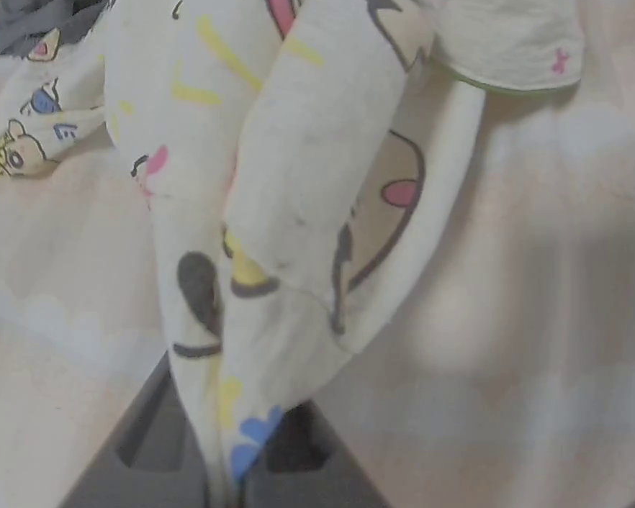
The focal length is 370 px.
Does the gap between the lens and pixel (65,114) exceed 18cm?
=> No
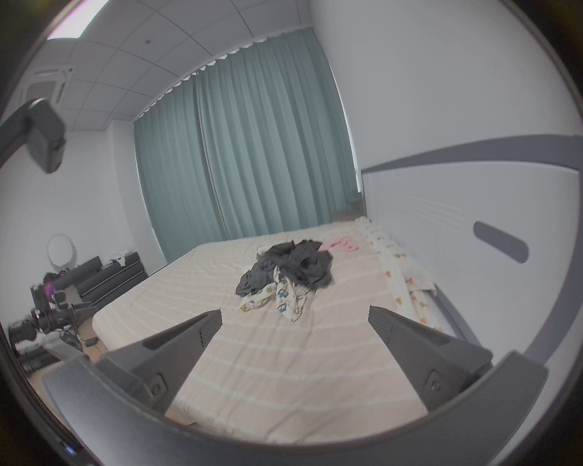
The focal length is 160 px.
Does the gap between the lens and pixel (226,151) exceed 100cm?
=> Yes
